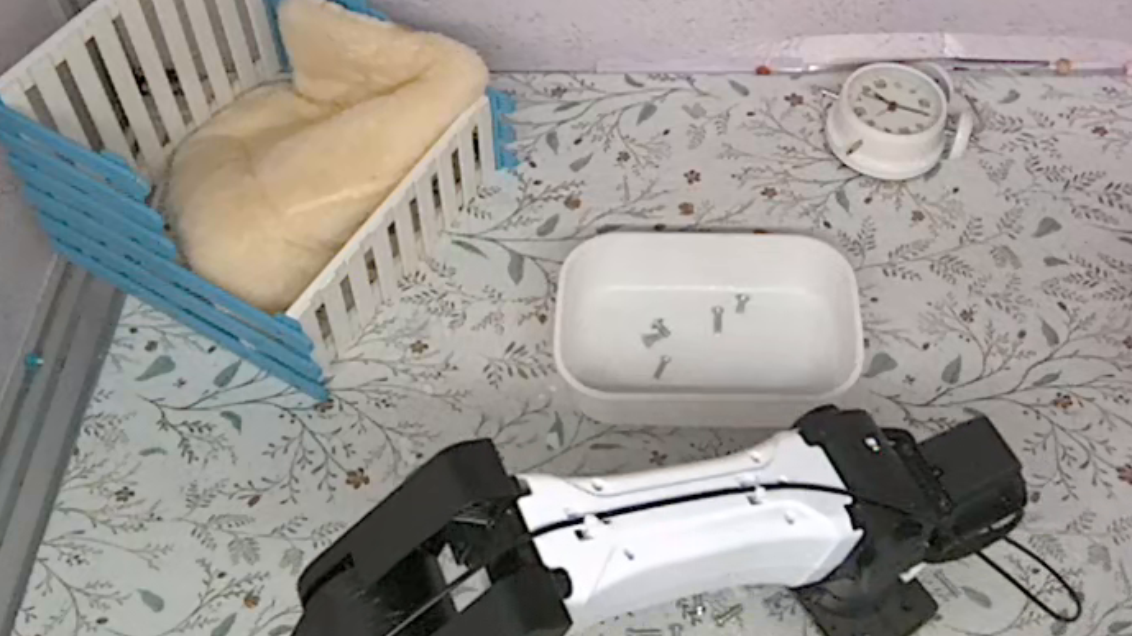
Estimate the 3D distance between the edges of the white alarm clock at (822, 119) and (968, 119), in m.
0.137
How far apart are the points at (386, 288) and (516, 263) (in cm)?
11.7
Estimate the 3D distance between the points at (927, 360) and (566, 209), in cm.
35.2
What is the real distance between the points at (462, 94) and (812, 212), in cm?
33.7
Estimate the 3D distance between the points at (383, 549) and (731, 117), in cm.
76.1
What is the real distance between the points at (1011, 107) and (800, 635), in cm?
58.5
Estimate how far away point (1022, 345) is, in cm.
104.2
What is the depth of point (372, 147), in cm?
105.6
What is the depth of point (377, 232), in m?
1.001
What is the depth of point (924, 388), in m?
1.017
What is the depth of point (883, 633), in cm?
75.9
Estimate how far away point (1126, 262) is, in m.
1.097
